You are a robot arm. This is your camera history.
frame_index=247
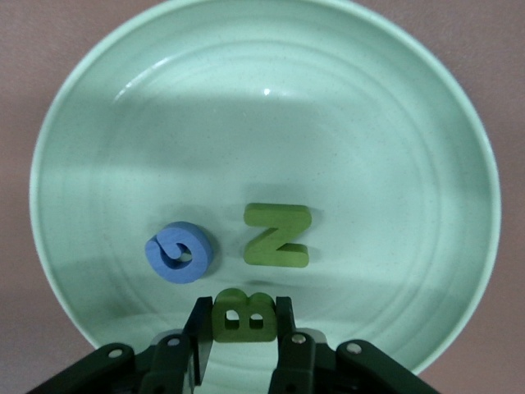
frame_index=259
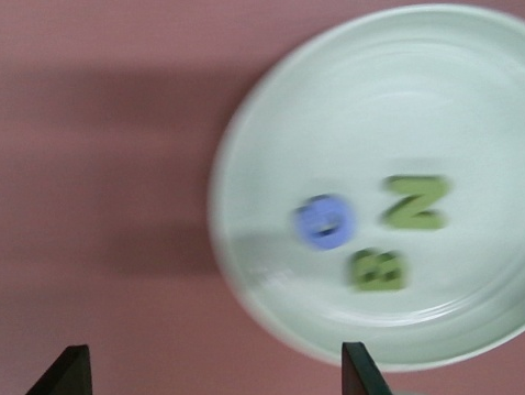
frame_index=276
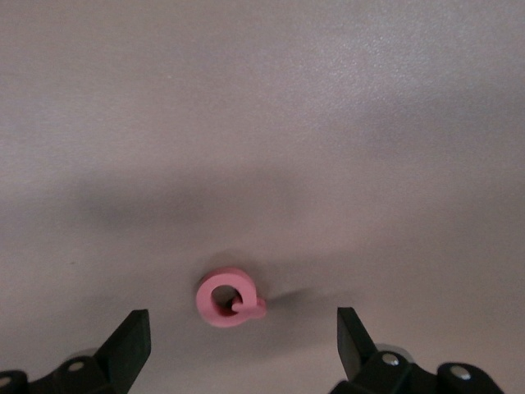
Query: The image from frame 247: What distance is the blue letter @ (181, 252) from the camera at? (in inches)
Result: Roughly 6.1 inches
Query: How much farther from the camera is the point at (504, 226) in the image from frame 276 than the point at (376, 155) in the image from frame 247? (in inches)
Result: 1.4 inches
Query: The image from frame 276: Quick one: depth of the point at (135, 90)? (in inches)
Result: Roughly 6.2 inches
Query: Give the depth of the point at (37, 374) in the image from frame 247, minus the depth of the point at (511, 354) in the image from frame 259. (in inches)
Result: -2.9 inches
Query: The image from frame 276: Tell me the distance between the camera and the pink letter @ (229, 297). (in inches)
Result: Roughly 7.0 inches
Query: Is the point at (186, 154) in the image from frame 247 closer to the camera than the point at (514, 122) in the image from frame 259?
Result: Yep
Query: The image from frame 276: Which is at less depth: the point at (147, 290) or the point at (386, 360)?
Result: The point at (386, 360)
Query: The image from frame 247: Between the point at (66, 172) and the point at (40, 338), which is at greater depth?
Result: The point at (40, 338)
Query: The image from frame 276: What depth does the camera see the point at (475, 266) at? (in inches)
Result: Roughly 7.1 inches
